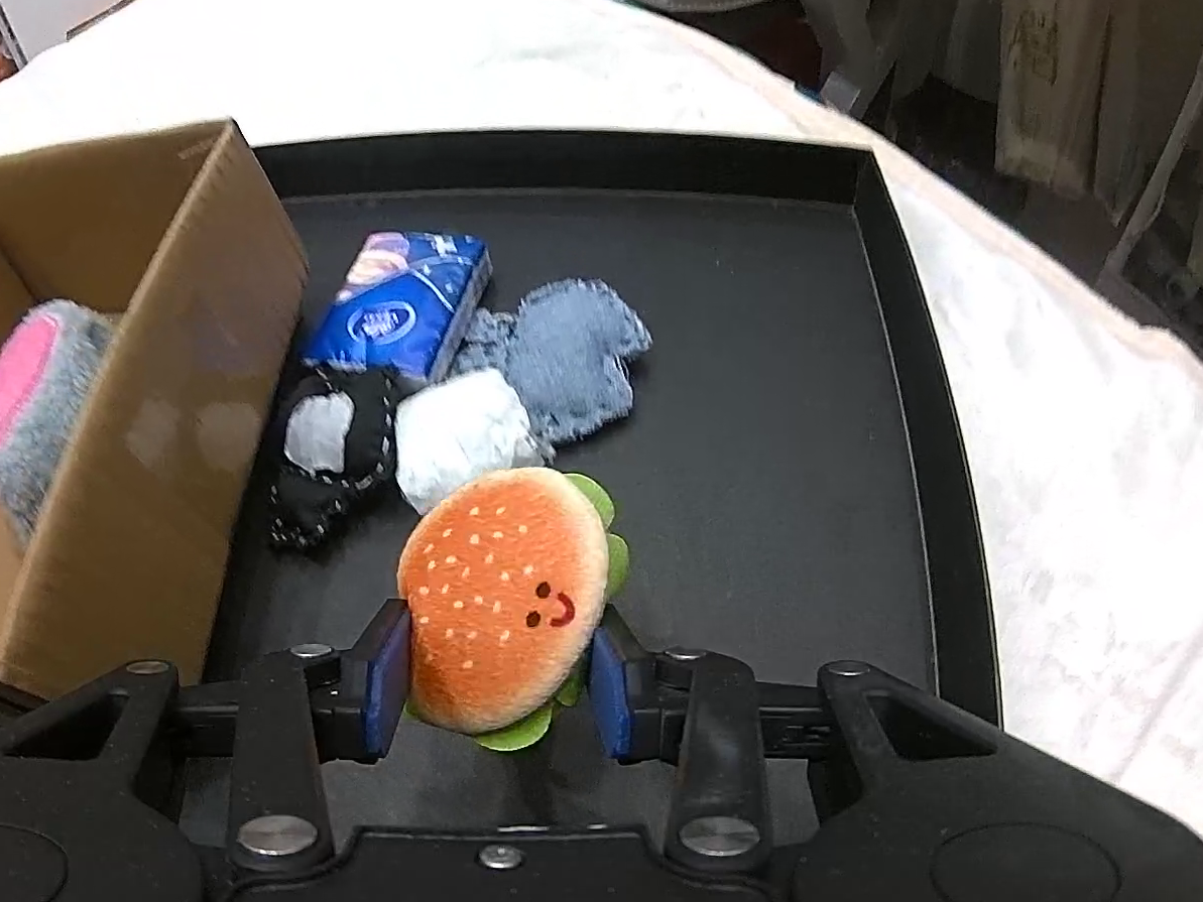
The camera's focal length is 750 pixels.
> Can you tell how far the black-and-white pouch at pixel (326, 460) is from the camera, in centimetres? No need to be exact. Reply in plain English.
In this image, the depth of the black-and-white pouch at pixel (326, 460) is roughly 23cm.
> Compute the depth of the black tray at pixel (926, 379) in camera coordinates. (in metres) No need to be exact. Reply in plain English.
The black tray at pixel (926, 379) appears at a camera distance of 0.21m.
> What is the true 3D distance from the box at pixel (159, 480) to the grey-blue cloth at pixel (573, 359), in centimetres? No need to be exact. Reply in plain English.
In the real scene, the box at pixel (159, 480) and the grey-blue cloth at pixel (573, 359) are separated by 13cm, point to point.
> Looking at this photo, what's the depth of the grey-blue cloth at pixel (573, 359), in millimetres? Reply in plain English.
From the viewpoint of this photo, the grey-blue cloth at pixel (573, 359) is 237mm away.
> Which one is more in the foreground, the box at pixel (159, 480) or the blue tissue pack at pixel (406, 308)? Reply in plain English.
When the box at pixel (159, 480) and the blue tissue pack at pixel (406, 308) are compared by distance to the camera, the closer is the box.
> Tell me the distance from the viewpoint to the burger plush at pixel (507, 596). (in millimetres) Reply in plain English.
The distance between the lens and the burger plush at pixel (507, 596) is 125mm.
